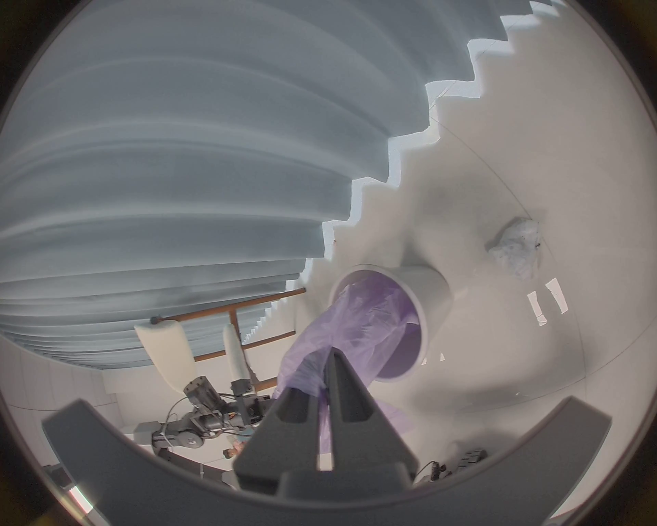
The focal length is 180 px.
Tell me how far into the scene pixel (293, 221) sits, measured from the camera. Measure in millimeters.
643 mm.
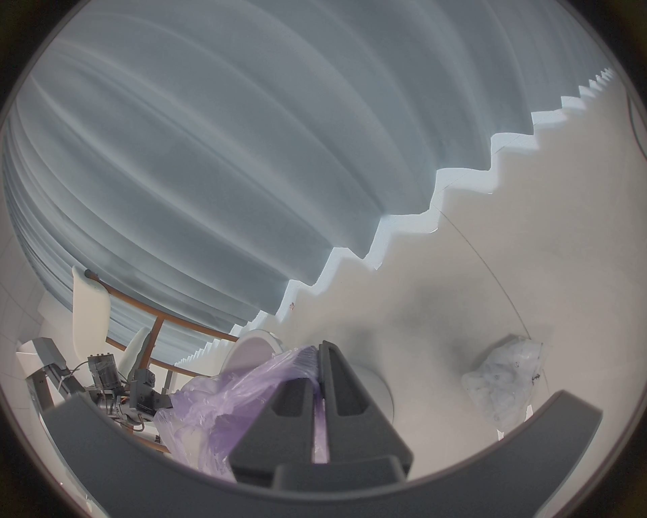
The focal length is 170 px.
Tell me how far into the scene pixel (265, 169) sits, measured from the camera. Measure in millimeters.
271 mm.
